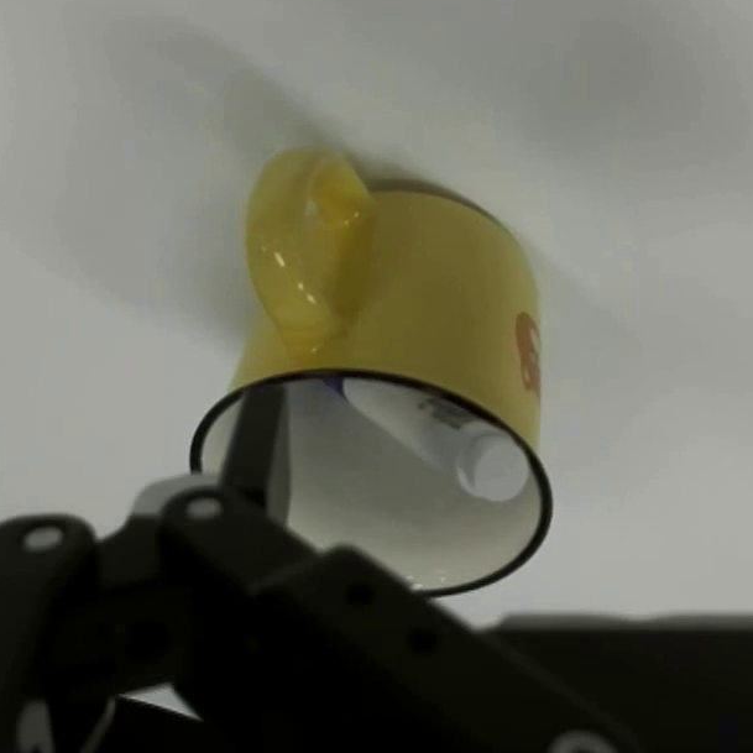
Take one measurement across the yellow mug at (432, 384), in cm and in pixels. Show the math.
Real size ≈ 7.7 cm
Opposite edges: (247, 341), (538, 409)
Size in pixels = √((538 − 247)² + (409 − 341)²) = 299 px
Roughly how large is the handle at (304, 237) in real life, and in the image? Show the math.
Real size ≈ 5.1 cm
Opposite edges: (281, 337), (325, 152)
Size in pixels = √((325 − 281)² + (337 − 152)²) = 190 px
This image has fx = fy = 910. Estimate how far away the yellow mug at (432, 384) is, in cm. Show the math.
Depth = focal length × real size ÷ size in pixels = 910 × 7.7 ÷ 299 = 23.4 cm
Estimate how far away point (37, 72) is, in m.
0.268
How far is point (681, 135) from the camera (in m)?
0.248
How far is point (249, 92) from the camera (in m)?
0.261
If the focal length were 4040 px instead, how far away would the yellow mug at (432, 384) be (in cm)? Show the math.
Depth = focal length × real size ÷ size in pixels = 4040 × 7.7 ÷ 299 = 104.0 cm
